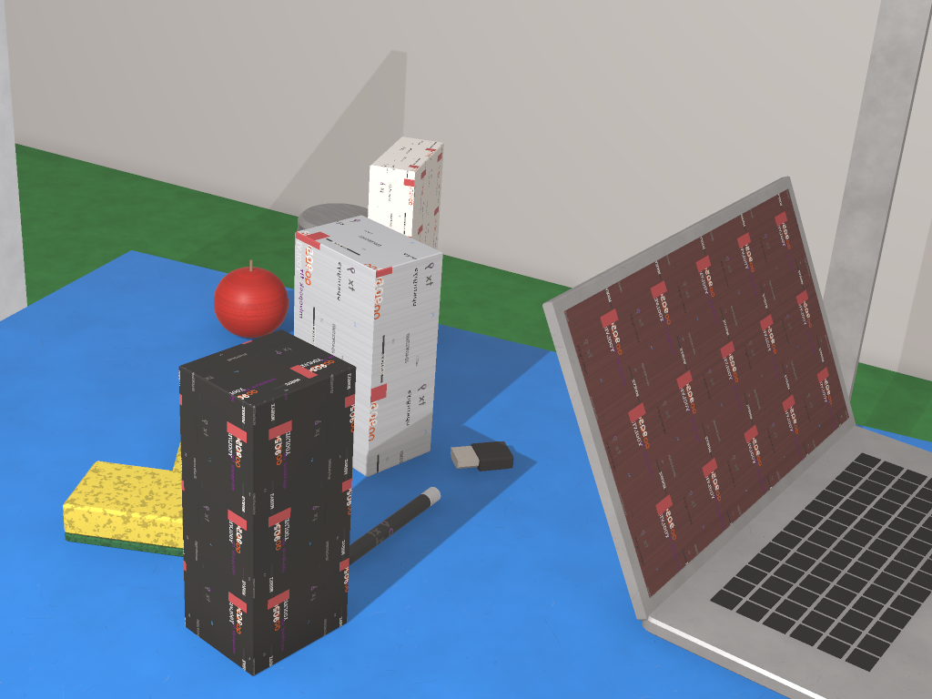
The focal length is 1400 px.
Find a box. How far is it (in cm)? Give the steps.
Pixel: (266, 496)
Edge pixels: (266, 335), (274, 664)
Size in pixels = √((274 - 266)² + (664 - 335)²) = 329 px
True size ≈ 20.1 cm
Depth = focal length × true size / size in pixels = 1400 × 20.1 / 329 = 85.5 cm
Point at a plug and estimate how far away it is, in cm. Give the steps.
Pixel: (482, 456)
Edge pixels: (453, 459), (512, 454)
Size in pixels = √((512 - 453)² + (459 - 454)²) = 59 px
True size ≈ 4.6 cm
Depth = focal length × true size / size in pixels = 1400 × 4.6 / 59 = 109.2 cm
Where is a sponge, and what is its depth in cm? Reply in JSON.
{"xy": [126, 509], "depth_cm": 94.7}
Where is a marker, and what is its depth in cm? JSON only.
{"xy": [392, 523], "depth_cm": 98.9}
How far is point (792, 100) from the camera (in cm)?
327.6
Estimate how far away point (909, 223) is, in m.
3.252
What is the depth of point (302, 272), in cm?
105.3
